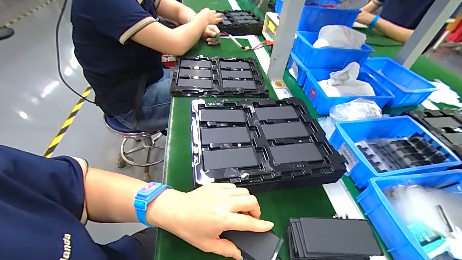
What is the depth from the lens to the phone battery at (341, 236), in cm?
26.6
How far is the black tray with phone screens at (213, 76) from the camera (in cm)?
61.3
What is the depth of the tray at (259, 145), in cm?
41.7
